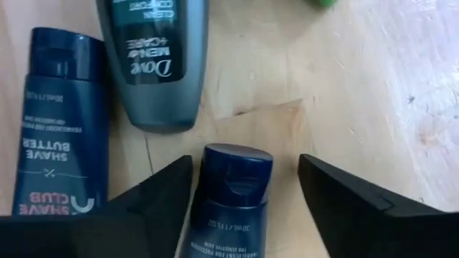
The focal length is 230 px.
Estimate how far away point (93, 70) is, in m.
0.10
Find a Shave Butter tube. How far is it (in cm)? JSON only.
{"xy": [61, 122], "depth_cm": 9.2}
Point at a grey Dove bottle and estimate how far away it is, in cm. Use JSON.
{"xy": [154, 57], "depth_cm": 8.8}
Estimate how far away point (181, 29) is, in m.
0.09
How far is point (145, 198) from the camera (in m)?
0.07
